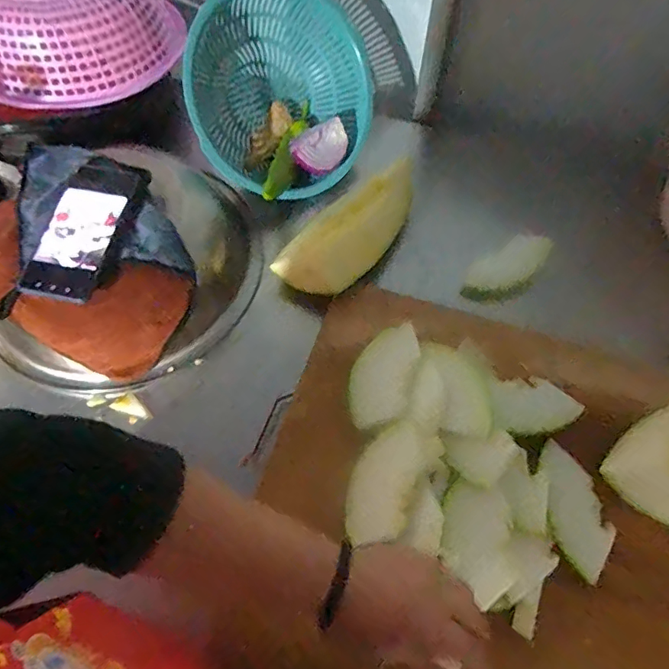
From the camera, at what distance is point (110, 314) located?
0.561m

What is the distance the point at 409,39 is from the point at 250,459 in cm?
79.0

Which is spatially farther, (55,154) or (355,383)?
(55,154)

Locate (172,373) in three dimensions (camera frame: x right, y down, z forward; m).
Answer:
(-0.197, 0.047, 0.616)

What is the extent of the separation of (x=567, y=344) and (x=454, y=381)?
154mm

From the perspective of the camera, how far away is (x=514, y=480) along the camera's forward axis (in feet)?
1.616

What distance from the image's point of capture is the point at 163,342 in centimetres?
59.4

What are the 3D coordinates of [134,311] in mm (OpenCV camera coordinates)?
(-226, -26, 568)

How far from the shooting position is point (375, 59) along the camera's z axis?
0.839 meters

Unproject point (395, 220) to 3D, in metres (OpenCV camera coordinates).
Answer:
(0.080, -0.149, 0.658)

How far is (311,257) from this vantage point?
0.612 metres

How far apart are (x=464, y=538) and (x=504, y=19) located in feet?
2.207

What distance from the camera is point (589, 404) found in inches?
21.41

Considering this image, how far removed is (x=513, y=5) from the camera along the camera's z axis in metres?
0.682

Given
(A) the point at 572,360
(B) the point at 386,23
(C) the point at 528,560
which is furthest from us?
(B) the point at 386,23

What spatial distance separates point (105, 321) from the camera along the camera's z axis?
0.561 metres

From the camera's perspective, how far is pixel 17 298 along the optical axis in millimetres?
549

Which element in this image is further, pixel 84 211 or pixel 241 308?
pixel 241 308

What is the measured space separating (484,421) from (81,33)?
0.674 m

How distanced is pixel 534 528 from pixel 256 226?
0.503m

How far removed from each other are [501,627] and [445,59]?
2.385 ft

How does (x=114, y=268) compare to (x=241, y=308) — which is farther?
(x=241, y=308)

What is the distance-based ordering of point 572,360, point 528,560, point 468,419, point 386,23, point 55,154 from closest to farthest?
point 528,560 < point 468,419 < point 572,360 < point 55,154 < point 386,23
